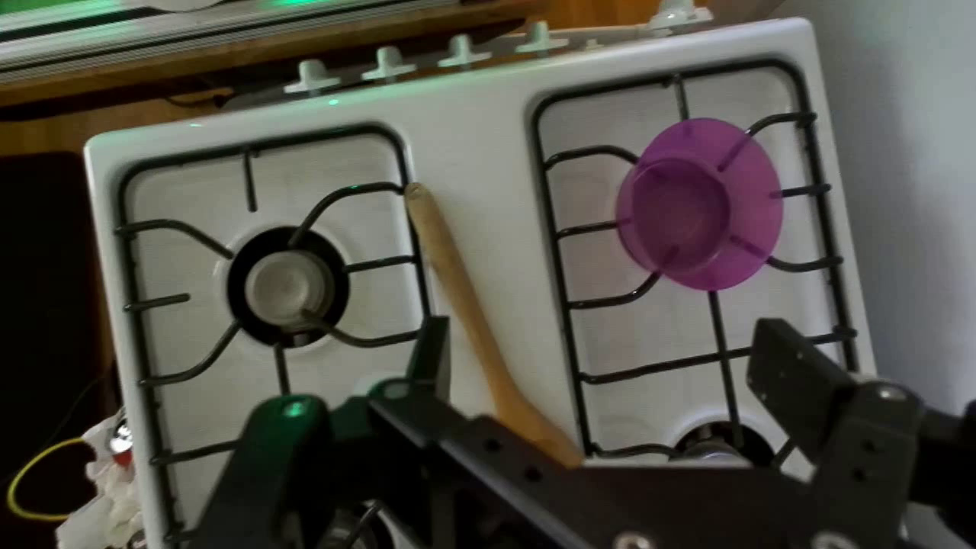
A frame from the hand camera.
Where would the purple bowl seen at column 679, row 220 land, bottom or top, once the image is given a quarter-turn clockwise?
bottom
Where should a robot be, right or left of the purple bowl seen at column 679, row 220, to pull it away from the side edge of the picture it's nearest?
left
